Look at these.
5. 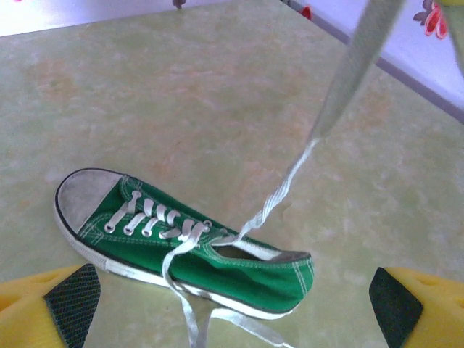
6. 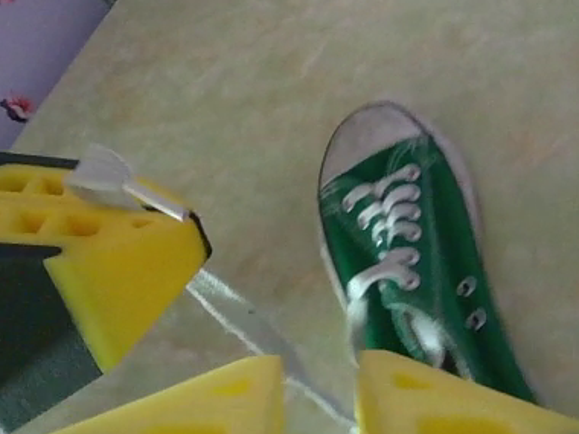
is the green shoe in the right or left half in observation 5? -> left
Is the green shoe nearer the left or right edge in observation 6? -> right
